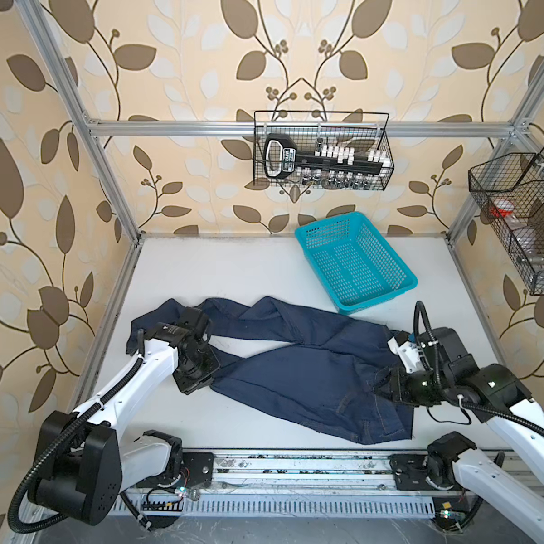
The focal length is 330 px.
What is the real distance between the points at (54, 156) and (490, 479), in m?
1.157
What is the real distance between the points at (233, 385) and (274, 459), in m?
0.195
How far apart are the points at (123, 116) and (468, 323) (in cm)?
117.4
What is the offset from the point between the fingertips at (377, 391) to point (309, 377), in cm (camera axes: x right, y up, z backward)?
-13.7, -0.9, -11.7
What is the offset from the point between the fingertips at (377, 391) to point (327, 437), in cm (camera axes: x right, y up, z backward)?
-10.0, -13.6, -6.4
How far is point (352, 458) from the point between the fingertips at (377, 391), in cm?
18.4
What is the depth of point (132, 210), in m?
1.187
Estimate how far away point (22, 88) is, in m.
0.732
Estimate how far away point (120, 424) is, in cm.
44.6
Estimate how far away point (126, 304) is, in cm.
105.2
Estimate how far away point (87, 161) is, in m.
0.985
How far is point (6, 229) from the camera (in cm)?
68.8
